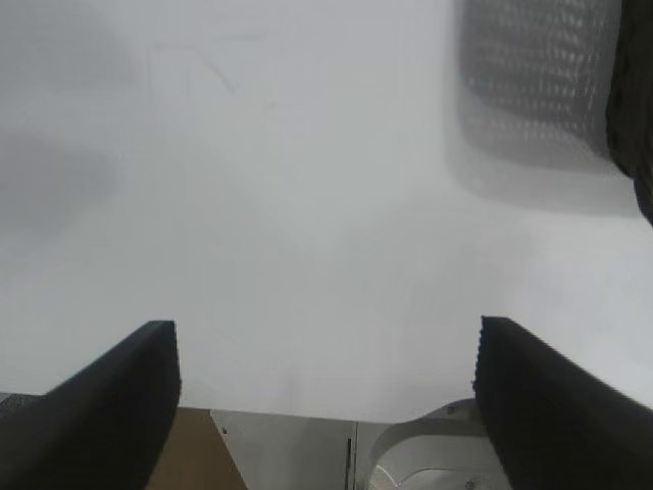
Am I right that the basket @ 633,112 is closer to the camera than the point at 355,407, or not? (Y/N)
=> Y
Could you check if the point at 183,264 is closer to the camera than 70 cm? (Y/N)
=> Y
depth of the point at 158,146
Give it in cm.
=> 33.6 cm
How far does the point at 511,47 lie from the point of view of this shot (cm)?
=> 33.7 cm
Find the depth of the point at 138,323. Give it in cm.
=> 35.0 cm
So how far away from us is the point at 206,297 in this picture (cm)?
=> 34.8 cm
